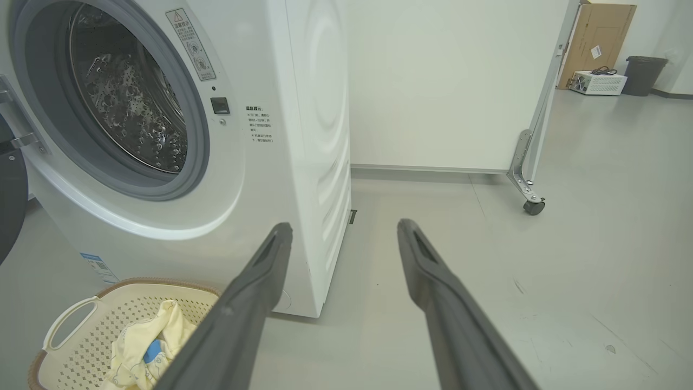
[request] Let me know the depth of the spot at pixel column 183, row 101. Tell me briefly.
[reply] Roughly 35.1 centimeters from the viewpoint.
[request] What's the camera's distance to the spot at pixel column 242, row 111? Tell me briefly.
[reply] Depth: 33.0 centimeters.
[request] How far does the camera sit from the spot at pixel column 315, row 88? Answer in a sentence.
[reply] It's about 42.2 centimeters away.
